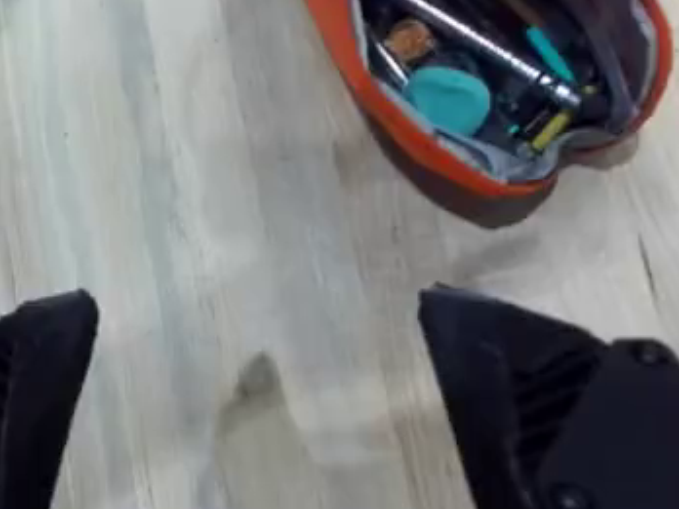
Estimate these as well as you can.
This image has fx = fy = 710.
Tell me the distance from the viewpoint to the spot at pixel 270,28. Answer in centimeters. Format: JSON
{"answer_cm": 40.7}
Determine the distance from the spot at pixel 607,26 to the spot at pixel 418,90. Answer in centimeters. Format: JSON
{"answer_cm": 8.4}
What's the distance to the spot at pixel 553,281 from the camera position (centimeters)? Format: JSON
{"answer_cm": 37.0}
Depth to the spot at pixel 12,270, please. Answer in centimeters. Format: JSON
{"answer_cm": 40.8}
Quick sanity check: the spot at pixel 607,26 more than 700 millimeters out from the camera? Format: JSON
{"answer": false}
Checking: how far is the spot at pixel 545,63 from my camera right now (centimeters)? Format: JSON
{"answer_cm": 35.3}
